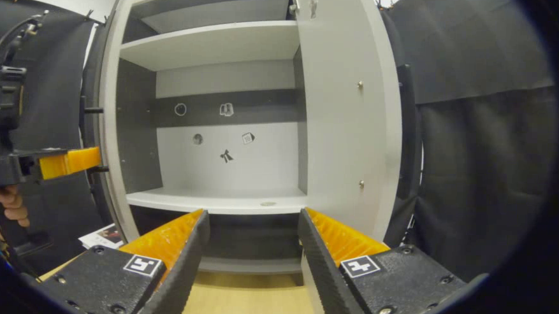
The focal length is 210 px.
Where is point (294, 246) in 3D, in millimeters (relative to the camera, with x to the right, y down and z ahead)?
(29, 171, 312)

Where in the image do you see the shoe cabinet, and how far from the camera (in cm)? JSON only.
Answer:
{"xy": [220, 83], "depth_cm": 32.0}

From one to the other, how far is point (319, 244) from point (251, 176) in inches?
10.73

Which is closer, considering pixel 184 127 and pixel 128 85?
pixel 128 85

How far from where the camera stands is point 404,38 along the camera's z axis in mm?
390

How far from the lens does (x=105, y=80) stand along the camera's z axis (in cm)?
14.4

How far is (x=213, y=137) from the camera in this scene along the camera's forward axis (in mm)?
340

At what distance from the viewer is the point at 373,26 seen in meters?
0.063

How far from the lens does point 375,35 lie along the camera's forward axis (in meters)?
0.064

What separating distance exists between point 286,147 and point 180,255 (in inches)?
11.24

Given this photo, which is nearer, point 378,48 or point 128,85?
point 378,48

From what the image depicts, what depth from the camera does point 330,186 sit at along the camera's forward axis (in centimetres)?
14.9

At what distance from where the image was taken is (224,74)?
317mm

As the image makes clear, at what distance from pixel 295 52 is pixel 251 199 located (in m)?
0.262

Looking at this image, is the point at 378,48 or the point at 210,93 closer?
the point at 378,48

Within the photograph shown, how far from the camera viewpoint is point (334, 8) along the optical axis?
0.088 metres

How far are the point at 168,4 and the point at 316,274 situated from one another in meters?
0.377

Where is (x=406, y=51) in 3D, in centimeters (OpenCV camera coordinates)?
(36.1, -30.1, 40.2)
